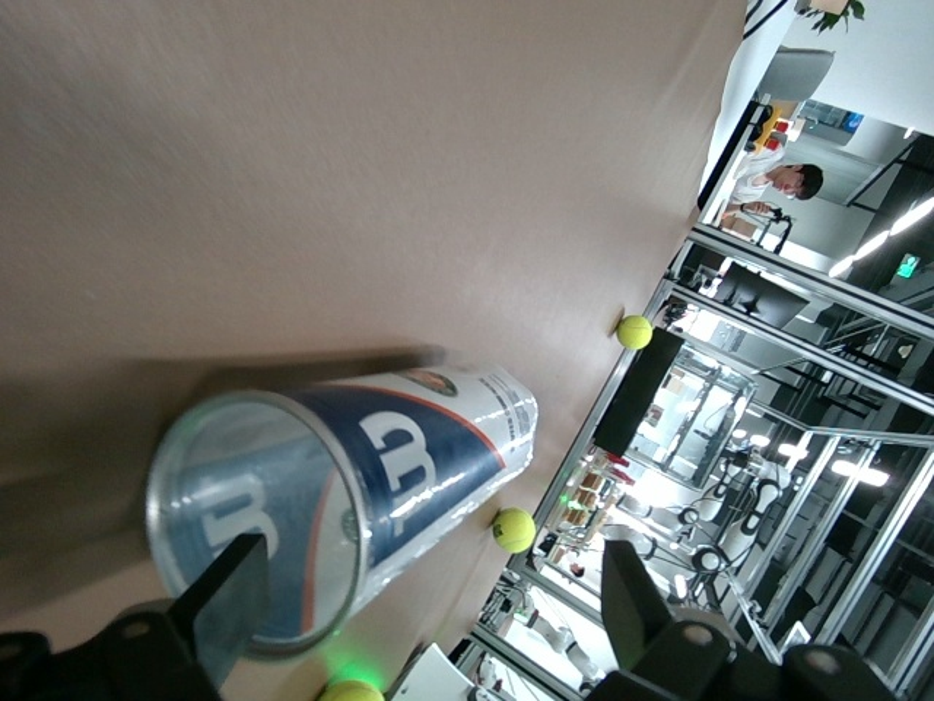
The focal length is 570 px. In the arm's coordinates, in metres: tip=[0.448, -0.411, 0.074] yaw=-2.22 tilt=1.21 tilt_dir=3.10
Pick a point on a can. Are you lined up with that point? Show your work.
Can: pixel (355, 473)
Where the gripper would land if it went straight down: (387, 538)
Error right in the picture ≈ 0.006 m (measured in the arm's xy plane; from this camera angle, the point appears left of the landing spot)
Error up in the picture ≈ 0.022 m
Picture right, in the arm's axes = (cos(yaw), sin(yaw)) = (cos(-2.22), sin(-2.22)) = (-0.605, -0.797)
Picture up, in the arm's axes = (-sin(yaw), cos(yaw)) = (0.797, -0.605)
Move = error right * picture right + error up * picture up = 0.006 * (-0.605, -0.797) + 0.022 * (0.797, -0.605) = (0.014, -0.018) m
Goal = tip + move = (0.448, -0.411) + (0.014, -0.018) = (0.462, -0.429) m
Distance to move = sqrt(0.014^2 + (-0.018)^2) = 0.023 m
Lined up (within 0.02 m)? 0.023 >= 0.02, so no
